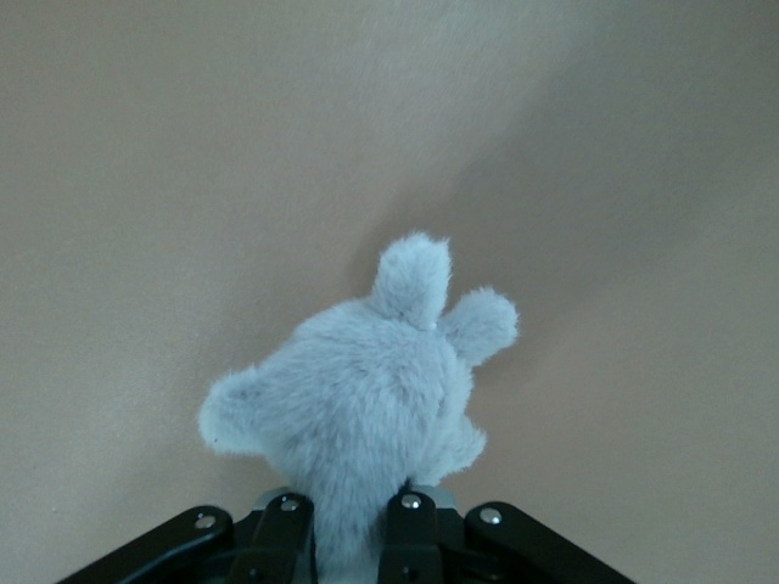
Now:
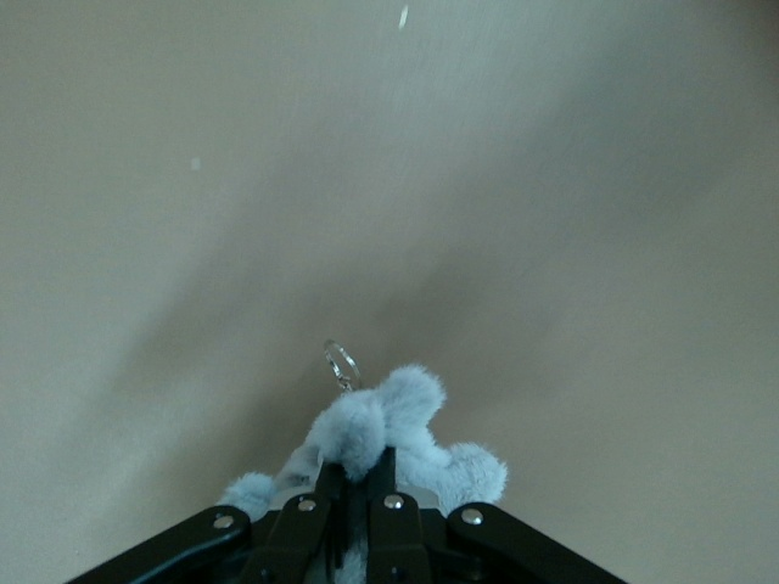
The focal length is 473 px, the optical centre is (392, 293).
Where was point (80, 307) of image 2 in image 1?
[27, 179]
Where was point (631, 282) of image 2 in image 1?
[735, 71]
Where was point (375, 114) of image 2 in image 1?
out of view
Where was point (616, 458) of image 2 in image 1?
[731, 317]
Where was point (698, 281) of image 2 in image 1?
out of view
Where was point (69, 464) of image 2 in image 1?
[33, 391]
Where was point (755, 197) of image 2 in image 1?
out of view
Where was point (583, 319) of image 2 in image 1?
[675, 129]
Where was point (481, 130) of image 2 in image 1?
out of view
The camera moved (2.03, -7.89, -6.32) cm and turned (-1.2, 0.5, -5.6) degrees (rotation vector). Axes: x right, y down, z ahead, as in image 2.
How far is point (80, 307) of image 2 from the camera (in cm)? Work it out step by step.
In image 1: (27, 179)
Lens distortion: small
Without the rotation = (27, 179) rotated by (1.2, -0.5, 5.6) degrees = (32, 132)
Parallax in y = 132 − 307 = -175 px
Pixels from centre = 132 − 293 = -161 px
Depth = (focal length × move down − pixels from centre × move ahead) ÷ parallax = (473 × (-7.89) − (-161) × (-6.32)) ÷ (-175) = (-3731.97 − 1017.52) ÷ (-175) = -4749.49 ÷ (-175) = 27.1 cm
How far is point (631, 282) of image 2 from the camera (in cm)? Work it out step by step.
In image 1: (735, 71)
Lens distortion: small
Without the rotation = (735, 71) rotated by (1.2, -0.5, 5.6) degrees = (752, 95)
Parallax in y = 95 − 282 = -187 px
Pixels from centre = 95 − 293 = -198 px
Depth = (focal length × move down − pixels from centre × move ahead) ÷ parallax = (473 × (-7.89) − (-198) × (-6.32)) ÷ (-187) = (-3731.97 − 1251.36) ÷ (-187) = -4983.33 ÷ (-187) = 26.6 cm
